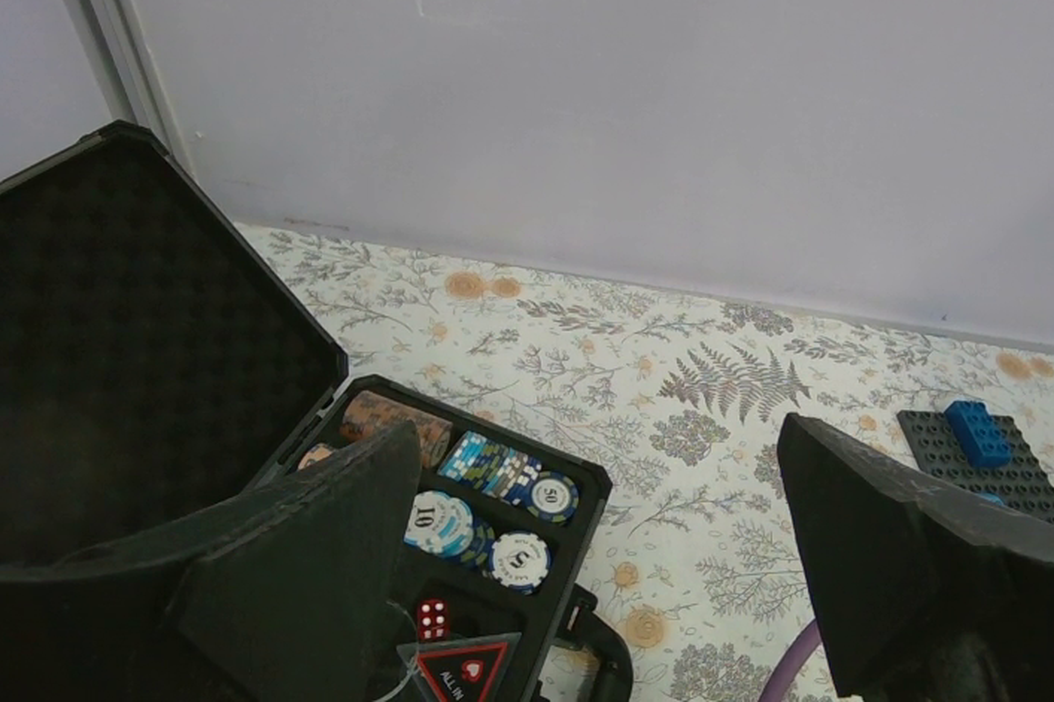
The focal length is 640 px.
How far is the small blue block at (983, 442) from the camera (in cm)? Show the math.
Physical span ≈ 6.8 cm
Edges: (962, 401), (996, 467)
Apparent span = √((996 − 962)² + (467 − 401)²) = 74 px
Distance = focal length × physical span ÷ apparent span = 640 × 6.8 ÷ 74 = 58.8 cm
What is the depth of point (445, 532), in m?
0.41
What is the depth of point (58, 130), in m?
0.47
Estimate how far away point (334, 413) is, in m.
0.45
